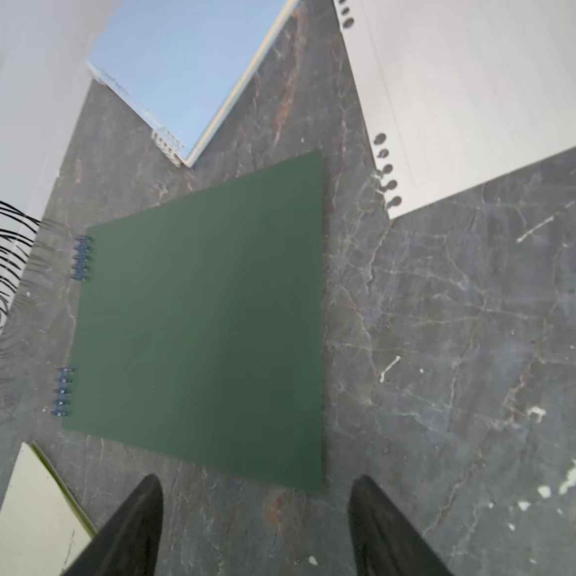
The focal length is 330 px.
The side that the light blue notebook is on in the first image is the left.
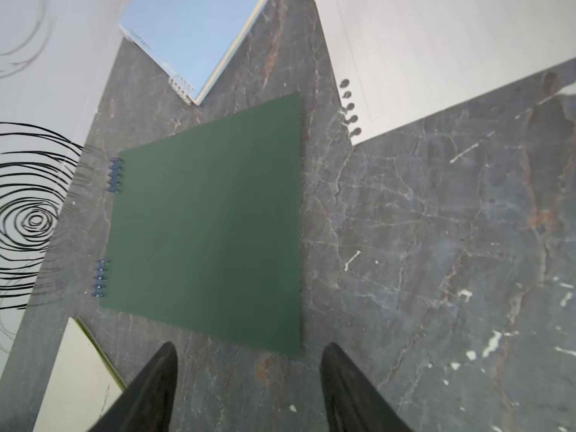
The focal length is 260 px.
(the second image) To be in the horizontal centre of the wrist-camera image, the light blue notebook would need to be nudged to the right.
